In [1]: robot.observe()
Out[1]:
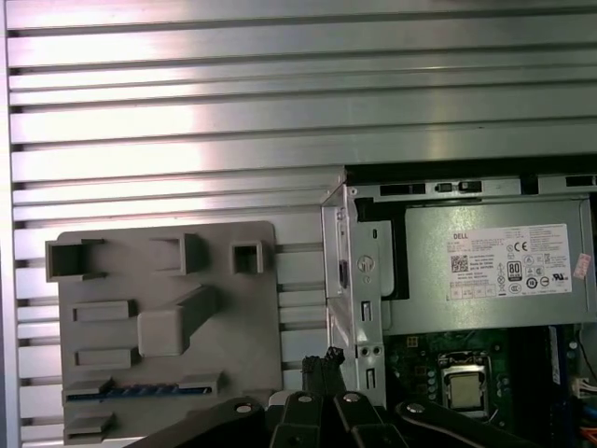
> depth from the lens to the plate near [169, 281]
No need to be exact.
37 cm
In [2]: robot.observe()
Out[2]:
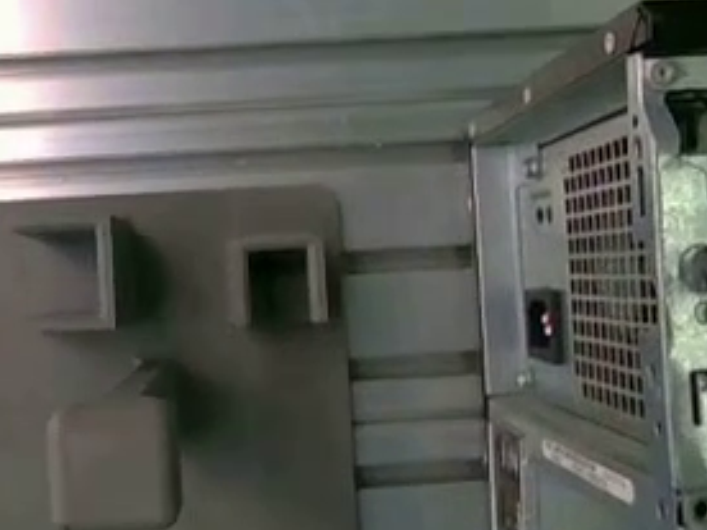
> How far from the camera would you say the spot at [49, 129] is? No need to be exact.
37 cm
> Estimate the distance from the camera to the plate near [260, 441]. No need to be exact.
37 cm
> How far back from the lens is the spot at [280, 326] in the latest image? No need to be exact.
37 cm
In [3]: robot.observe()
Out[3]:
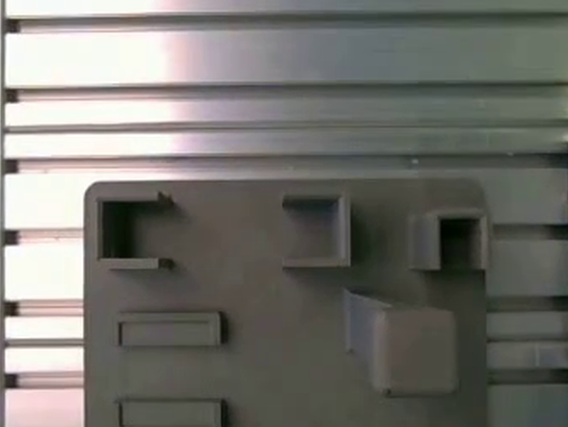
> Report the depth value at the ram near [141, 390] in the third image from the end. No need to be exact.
35 cm
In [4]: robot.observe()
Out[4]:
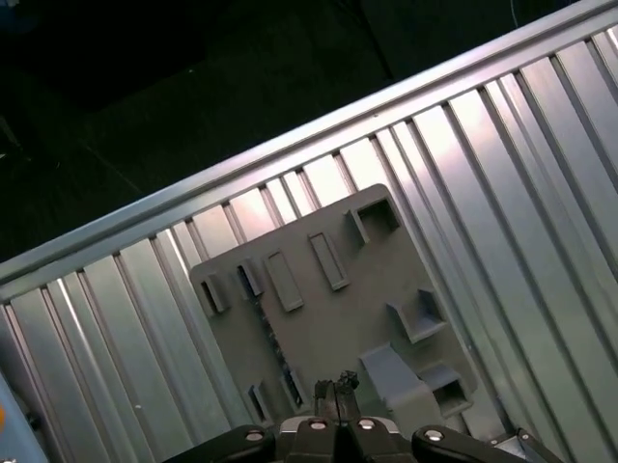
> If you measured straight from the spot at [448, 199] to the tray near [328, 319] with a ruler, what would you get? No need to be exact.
16 cm
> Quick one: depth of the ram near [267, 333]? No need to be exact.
36 cm
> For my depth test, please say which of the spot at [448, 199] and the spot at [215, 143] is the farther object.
The spot at [215, 143]
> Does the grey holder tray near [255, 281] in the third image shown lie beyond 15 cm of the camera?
Yes
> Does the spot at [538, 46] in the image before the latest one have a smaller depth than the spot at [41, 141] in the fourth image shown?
Yes
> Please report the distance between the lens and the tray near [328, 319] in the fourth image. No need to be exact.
36 cm
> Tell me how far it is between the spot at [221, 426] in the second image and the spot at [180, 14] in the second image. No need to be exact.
15 cm
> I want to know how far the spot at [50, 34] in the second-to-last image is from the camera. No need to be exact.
38 cm
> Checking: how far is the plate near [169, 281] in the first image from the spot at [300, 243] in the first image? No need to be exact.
14 cm
